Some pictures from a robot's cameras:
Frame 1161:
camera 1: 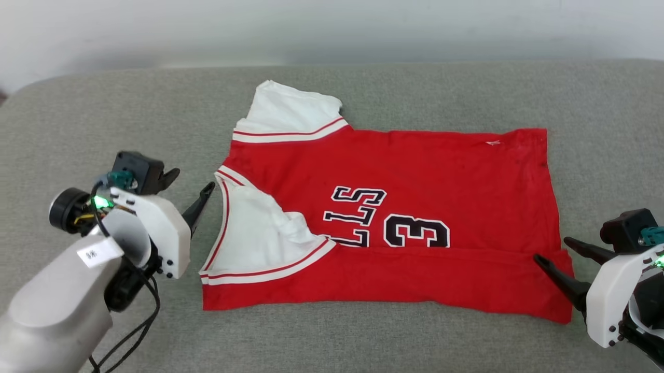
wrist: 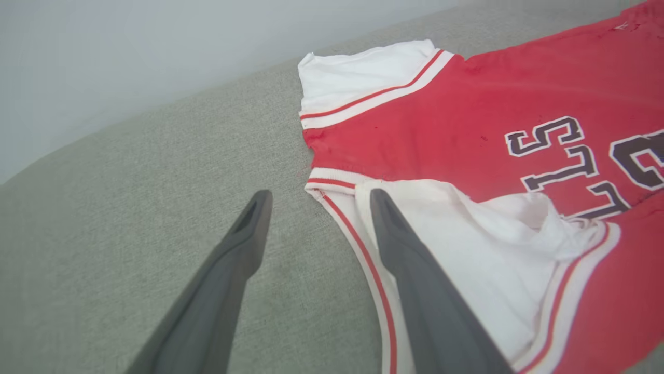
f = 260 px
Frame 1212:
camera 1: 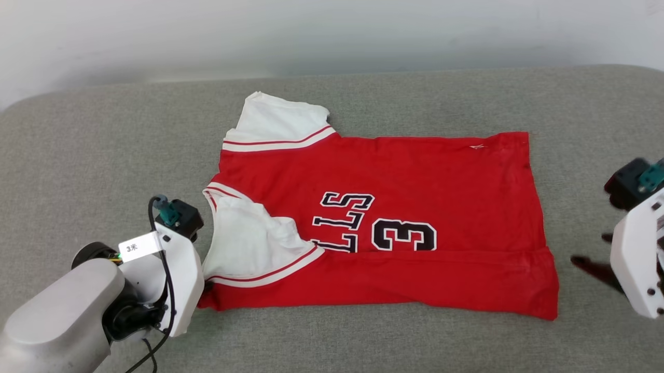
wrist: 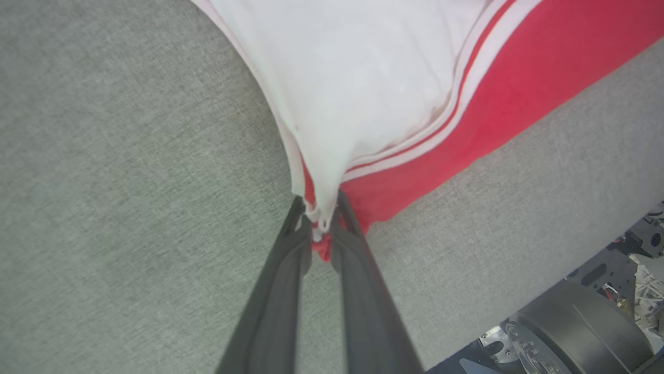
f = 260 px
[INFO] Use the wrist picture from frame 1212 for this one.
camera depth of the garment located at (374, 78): 11.0 cm
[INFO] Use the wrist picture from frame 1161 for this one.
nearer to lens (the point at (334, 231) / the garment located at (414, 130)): the point at (334, 231)
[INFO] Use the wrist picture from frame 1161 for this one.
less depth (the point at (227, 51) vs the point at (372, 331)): the point at (372, 331)
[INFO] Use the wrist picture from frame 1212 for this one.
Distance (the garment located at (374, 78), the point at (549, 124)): 10.5 cm
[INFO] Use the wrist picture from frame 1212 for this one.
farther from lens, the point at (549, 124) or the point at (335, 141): the point at (549, 124)
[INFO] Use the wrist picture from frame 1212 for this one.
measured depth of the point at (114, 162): 11.3 cm
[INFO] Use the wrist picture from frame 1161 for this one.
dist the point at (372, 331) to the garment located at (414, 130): 15.9 cm
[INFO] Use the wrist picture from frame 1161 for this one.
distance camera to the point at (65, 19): 34.0 cm
